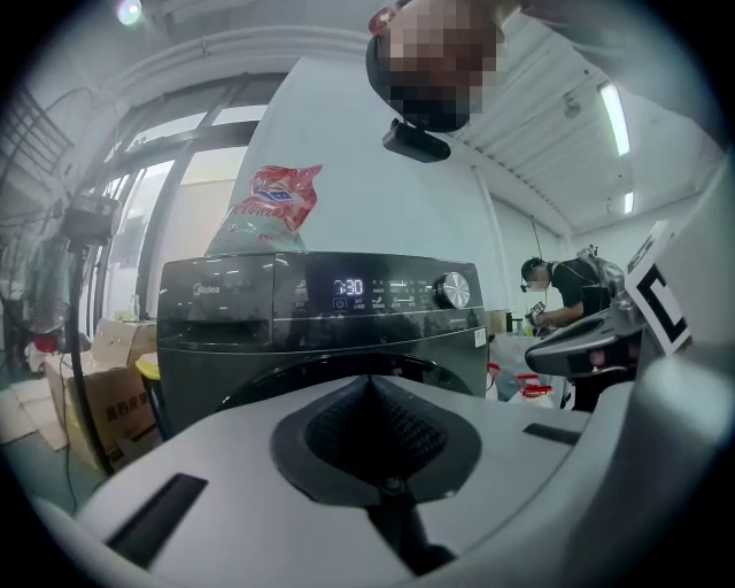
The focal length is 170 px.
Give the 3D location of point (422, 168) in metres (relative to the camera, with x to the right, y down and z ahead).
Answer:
(0.530, -1.233, 1.481)

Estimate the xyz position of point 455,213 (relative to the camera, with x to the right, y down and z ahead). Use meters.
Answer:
(0.849, -0.772, 1.519)

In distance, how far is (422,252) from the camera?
131.4 cm

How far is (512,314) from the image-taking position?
4.777 feet

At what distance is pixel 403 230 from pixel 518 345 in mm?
1337

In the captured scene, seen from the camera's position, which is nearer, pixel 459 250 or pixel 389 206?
pixel 389 206

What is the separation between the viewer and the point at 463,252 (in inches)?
57.77

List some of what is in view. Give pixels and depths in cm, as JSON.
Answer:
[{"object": "lit display", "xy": [348, 287], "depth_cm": 24.3}, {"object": "red-and-white bag", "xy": [270, 207], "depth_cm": 27.1}, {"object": "round silver dial", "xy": [456, 289], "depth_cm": 28.2}, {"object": "dark front-loading washing machine", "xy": [229, 334], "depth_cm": 19.1}]

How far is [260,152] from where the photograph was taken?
1.019 meters

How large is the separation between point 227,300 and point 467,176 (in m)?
2.523

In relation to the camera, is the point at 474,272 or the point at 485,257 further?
the point at 485,257

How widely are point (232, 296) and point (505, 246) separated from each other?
290.7cm

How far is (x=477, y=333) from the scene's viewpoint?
311 mm

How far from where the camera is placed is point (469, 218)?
157.7 centimetres

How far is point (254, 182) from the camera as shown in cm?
32.8

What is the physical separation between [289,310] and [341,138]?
1753mm

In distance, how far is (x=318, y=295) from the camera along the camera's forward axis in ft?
0.756
